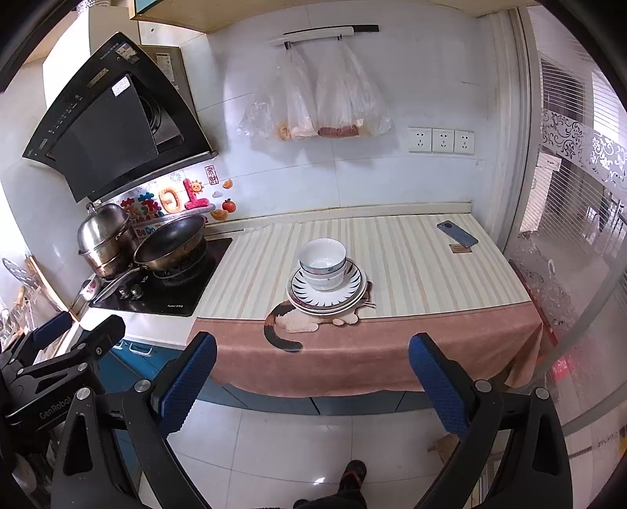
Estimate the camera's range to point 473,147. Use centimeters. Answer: 65 cm
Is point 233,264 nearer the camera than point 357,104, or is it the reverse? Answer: point 357,104
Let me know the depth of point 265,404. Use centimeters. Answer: 90 cm
